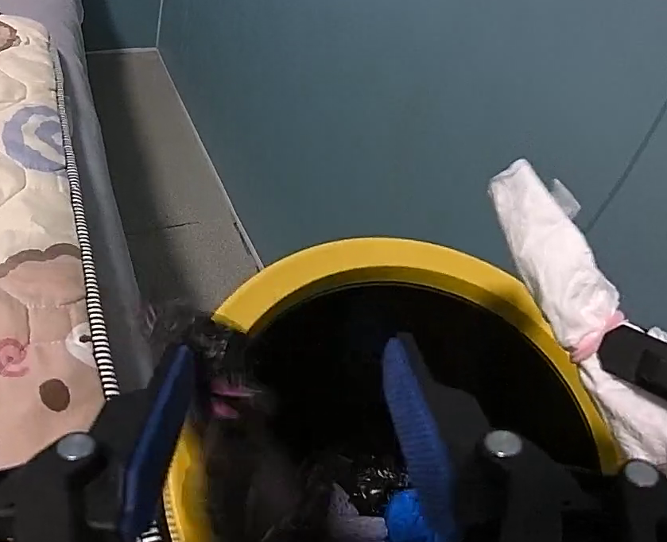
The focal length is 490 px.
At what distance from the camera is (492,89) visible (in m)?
0.43

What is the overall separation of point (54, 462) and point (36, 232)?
24.9 cm

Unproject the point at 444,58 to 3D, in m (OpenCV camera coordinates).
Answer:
(0.120, -0.220, 0.472)

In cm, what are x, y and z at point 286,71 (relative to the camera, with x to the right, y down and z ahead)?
(-7.4, -33.2, 76.4)

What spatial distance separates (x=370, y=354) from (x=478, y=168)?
0.782ft

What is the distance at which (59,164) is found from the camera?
0.32 meters

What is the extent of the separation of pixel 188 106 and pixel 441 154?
0.99m

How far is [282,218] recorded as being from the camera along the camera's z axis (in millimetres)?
876

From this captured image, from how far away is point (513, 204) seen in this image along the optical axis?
7.65 inches

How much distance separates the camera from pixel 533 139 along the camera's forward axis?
40.3 cm

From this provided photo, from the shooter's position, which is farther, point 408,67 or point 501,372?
point 408,67

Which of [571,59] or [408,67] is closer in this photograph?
[571,59]

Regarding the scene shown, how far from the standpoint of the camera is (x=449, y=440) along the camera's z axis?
8.6 centimetres

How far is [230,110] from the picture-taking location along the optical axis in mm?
1001

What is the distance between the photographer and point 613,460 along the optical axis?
0.828 feet

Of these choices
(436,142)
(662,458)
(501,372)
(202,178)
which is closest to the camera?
(662,458)

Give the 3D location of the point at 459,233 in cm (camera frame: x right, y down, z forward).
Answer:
(13.5, -3.9, 51.0)

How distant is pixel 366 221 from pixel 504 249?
0.773 feet

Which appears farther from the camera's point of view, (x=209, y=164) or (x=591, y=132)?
(x=209, y=164)

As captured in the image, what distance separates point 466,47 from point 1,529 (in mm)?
502

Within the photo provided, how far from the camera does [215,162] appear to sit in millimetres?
1136

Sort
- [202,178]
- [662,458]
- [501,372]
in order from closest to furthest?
[662,458]
[501,372]
[202,178]

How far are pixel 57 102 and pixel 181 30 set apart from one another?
101.9 centimetres
